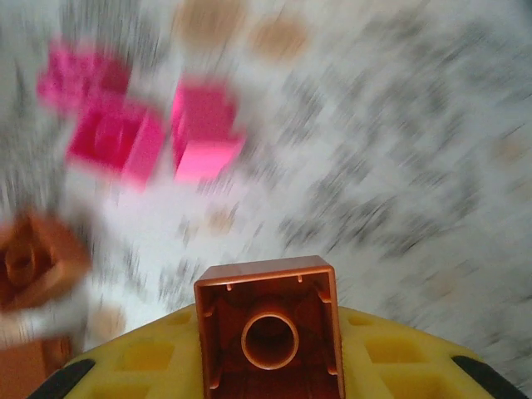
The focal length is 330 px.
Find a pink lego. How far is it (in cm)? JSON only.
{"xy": [81, 74], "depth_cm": 14.9}
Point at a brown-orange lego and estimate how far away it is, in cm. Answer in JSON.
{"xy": [46, 261], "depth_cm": 13.4}
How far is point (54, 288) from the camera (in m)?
0.14
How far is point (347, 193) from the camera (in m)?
0.14
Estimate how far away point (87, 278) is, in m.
0.15
